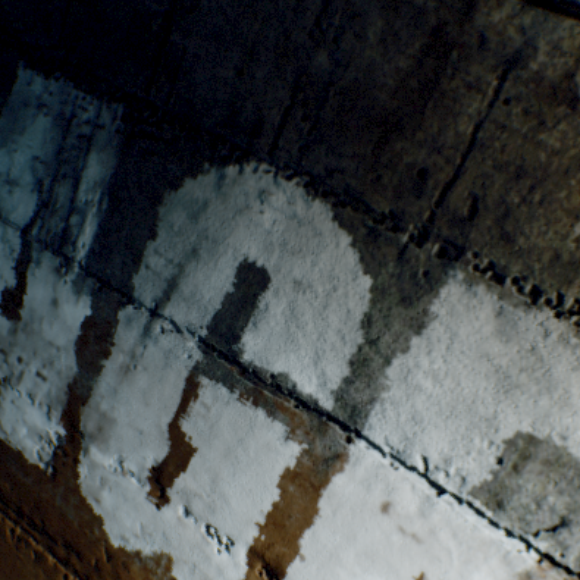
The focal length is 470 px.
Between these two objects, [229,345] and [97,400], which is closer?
[229,345]

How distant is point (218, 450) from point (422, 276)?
50 centimetres

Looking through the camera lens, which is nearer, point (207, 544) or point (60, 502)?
point (207, 544)

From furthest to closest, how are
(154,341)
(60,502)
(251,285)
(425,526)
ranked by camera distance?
(60,502), (154,341), (251,285), (425,526)

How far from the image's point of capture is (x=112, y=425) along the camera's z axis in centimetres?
98

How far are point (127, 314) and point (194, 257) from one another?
0.20m

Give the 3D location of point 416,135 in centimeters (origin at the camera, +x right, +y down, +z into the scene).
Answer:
(19, -23, 74)

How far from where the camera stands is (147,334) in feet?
3.10

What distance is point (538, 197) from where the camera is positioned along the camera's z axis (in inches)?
26.6

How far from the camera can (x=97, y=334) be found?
994mm

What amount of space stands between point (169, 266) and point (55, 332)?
1.10 feet

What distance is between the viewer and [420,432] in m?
0.73

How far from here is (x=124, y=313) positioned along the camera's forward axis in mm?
967

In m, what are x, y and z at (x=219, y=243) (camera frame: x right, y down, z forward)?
(-0.13, -0.08, 0.88)

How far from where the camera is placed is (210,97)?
888mm

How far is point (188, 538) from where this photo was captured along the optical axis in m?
0.91

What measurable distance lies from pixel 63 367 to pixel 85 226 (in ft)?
1.01

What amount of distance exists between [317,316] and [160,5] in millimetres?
614

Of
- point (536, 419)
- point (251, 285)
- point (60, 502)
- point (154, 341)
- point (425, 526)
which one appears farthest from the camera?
point (60, 502)

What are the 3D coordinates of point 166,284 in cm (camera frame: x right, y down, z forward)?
(-24, 0, 93)

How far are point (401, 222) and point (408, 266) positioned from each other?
0.07 metres

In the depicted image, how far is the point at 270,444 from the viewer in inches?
32.9

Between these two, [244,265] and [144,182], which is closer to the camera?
[244,265]
